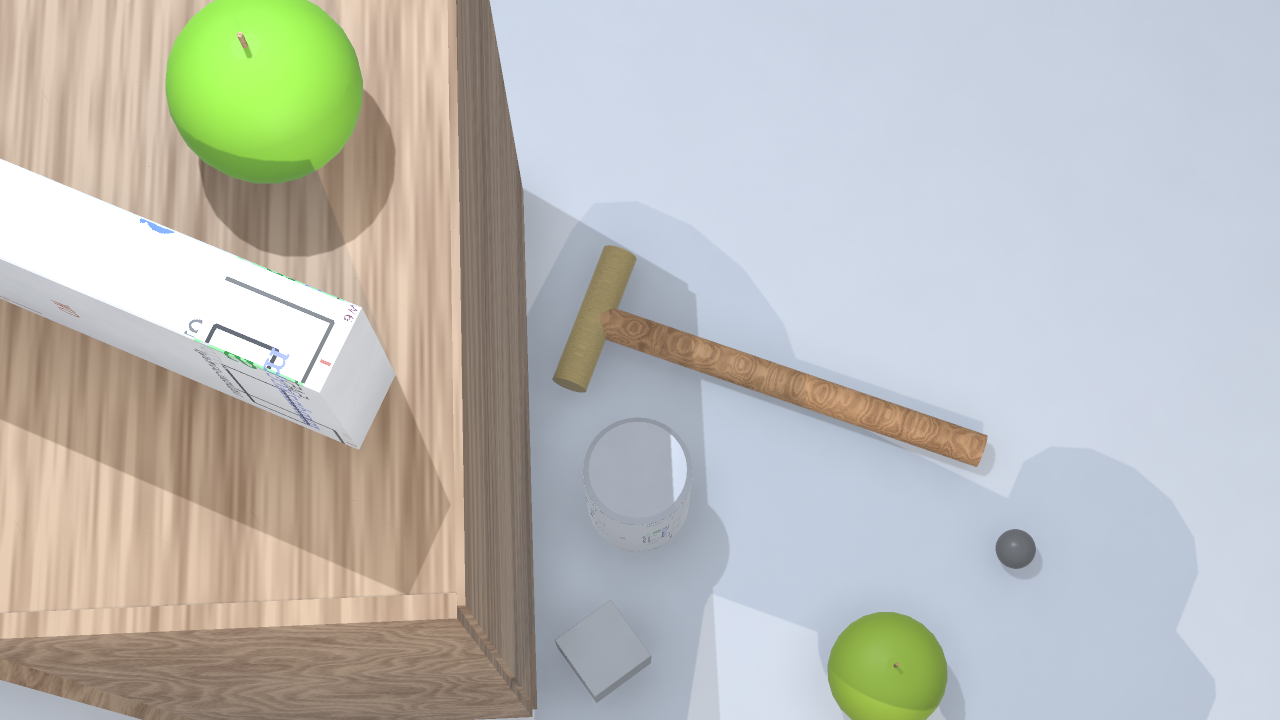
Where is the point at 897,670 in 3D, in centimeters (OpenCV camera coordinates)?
(17.2, 20.7, 112.8)

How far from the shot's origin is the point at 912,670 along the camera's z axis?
1.129 meters

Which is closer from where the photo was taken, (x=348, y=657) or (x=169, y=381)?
(x=169, y=381)

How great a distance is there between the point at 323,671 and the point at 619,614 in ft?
1.093

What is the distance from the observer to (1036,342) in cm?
127.2

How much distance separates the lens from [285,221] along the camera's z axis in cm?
75.6

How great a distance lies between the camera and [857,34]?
1345mm

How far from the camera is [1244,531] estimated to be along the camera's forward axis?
4.037 feet

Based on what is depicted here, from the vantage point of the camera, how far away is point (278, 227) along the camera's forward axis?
755 mm

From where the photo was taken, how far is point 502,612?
910 millimetres

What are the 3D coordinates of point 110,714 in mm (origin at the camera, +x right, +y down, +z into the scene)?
(-375, 251, 1194)

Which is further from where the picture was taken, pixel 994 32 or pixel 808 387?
pixel 994 32

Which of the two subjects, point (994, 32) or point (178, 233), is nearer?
point (178, 233)

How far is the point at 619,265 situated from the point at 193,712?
445 millimetres

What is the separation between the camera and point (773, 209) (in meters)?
1.302

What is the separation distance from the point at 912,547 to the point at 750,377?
0.171 meters

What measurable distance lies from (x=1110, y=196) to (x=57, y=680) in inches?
33.47
